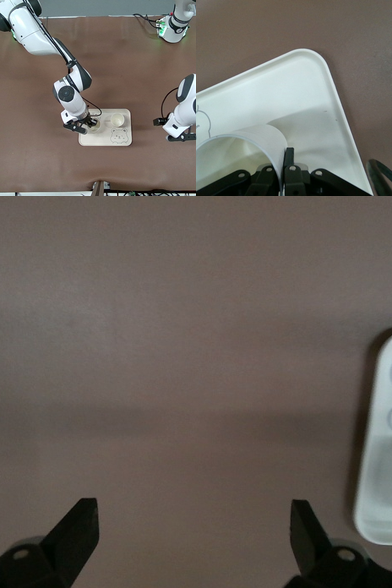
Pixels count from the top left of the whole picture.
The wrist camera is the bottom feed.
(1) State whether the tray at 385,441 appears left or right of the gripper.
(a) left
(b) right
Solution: (b) right
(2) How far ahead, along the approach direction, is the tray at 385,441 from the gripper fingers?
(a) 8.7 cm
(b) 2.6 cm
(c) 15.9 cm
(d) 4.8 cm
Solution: (c) 15.9 cm
